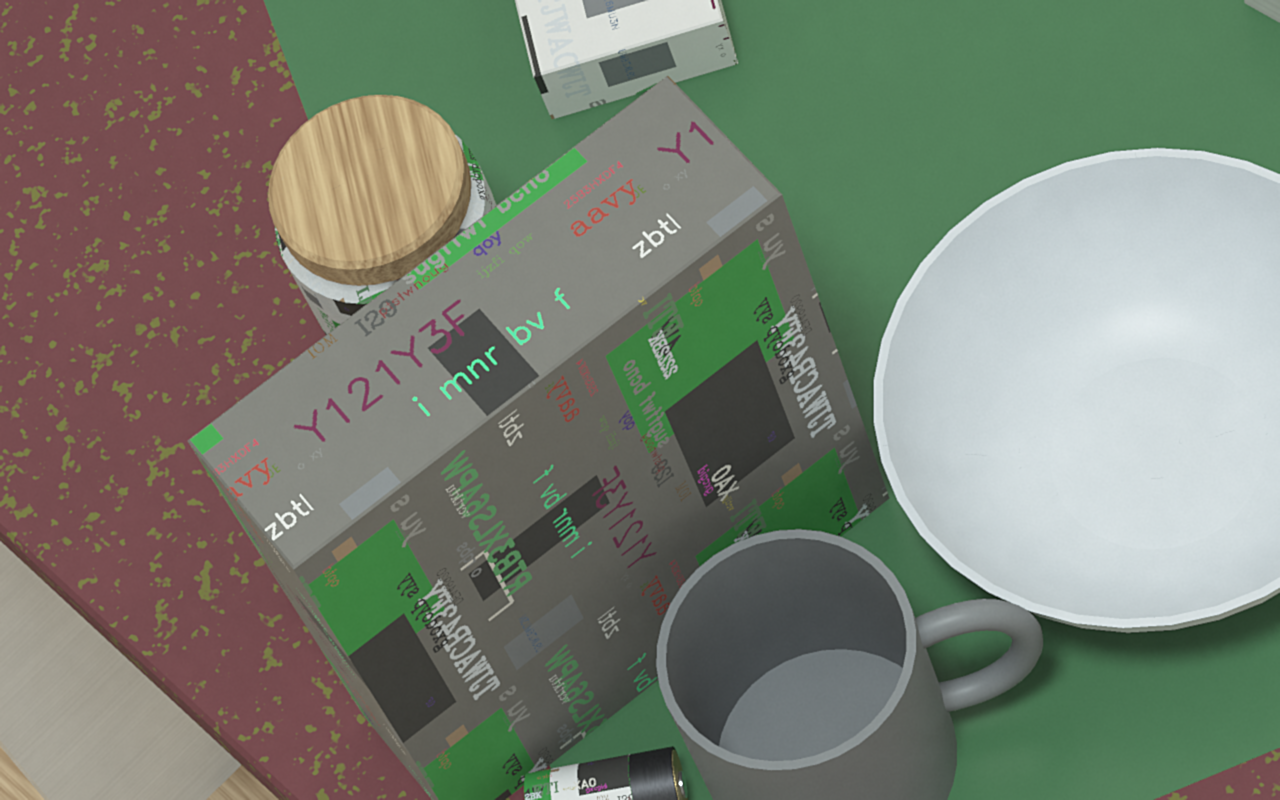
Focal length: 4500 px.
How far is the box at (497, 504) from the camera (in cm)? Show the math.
Physical span ≈ 19.5 cm
Edges: (317, 642), (807, 269)
Span in pixels = √((807 − 317)² + (642 − 269)²) = 616 px
Depth = focal length × physical span ÷ span in pixels = 4500 × 19.5 ÷ 616 = 142.5 cm
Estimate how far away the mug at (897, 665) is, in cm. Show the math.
Physical span ≈ 12.5 cm
Edges: (657, 665), (1034, 665)
Span in pixels = 1034 − 657 = 377 px
Depth = focal length × physical span ÷ span in pixels = 4500 × 12.5 ÷ 377 = 149.2 cm
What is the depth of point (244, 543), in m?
1.568
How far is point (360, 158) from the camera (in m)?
1.483
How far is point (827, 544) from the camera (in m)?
1.423
